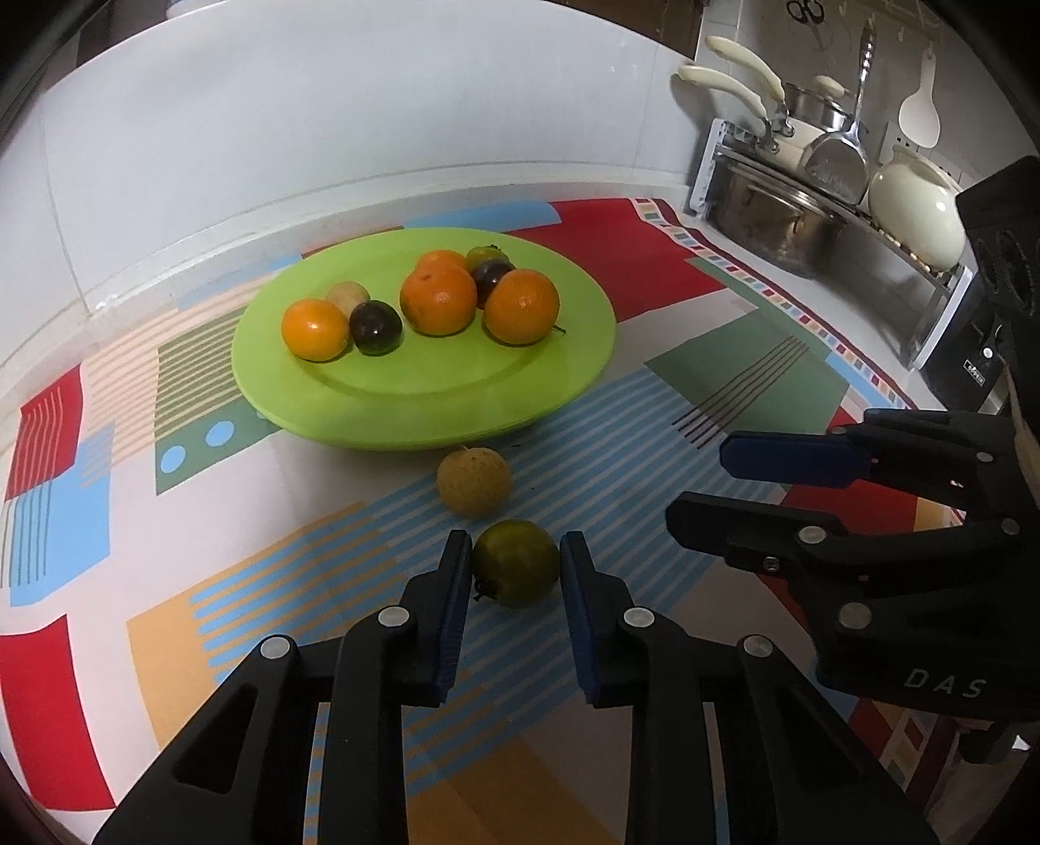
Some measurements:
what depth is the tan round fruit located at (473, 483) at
The tan round fruit located at (473, 483) sits 0.14 m from the camera.
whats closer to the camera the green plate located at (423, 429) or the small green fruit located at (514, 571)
Comparing the green plate located at (423, 429) and the small green fruit located at (514, 571), the smaller distance from the camera belongs to the small green fruit.
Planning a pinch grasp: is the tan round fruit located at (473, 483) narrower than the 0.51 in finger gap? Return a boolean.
False
